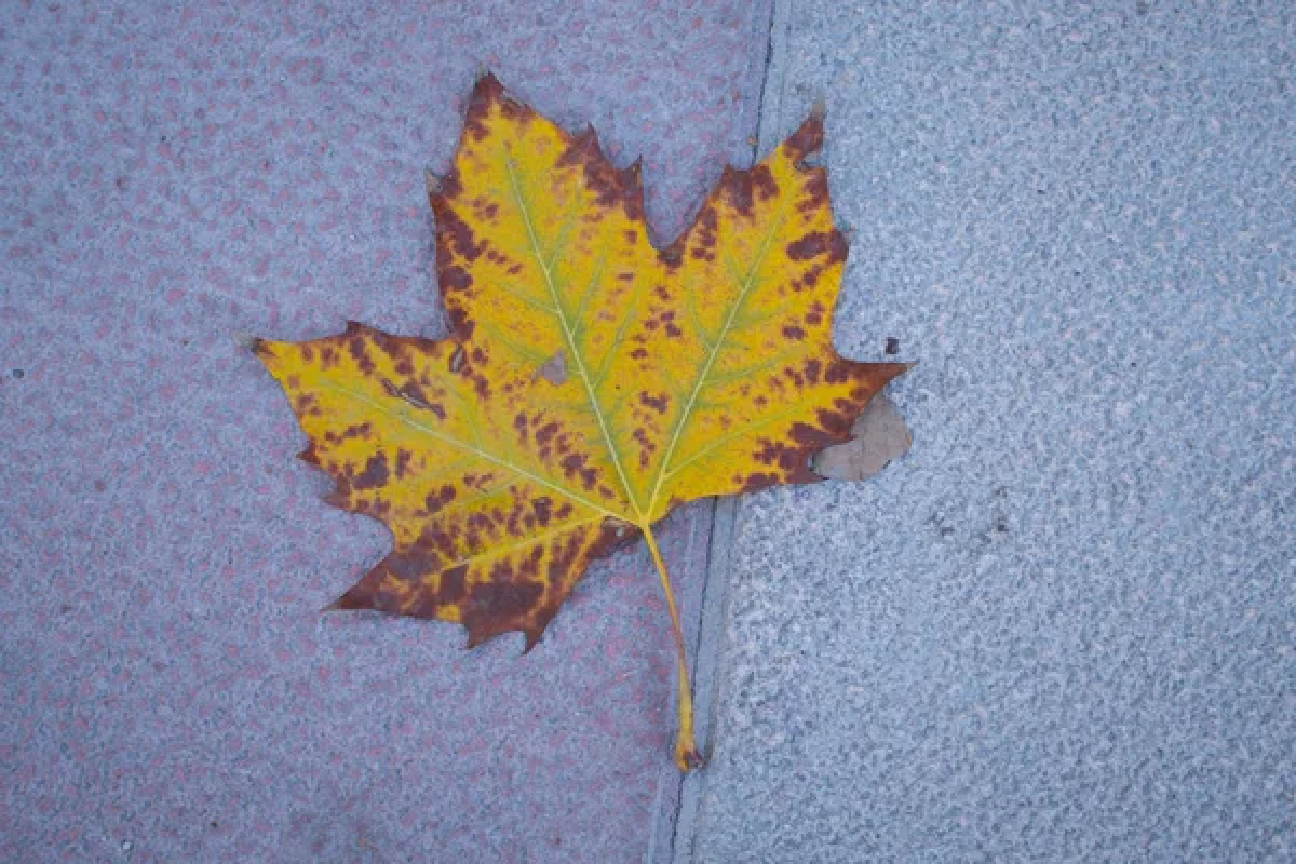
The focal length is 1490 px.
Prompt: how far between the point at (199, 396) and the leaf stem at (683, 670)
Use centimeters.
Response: 15.4 centimeters.

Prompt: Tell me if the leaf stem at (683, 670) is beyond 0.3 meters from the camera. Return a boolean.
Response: True

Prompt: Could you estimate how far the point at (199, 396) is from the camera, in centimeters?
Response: 41.1 centimeters.

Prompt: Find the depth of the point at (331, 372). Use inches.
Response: 14.7 inches.

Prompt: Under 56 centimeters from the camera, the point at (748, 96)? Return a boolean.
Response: True

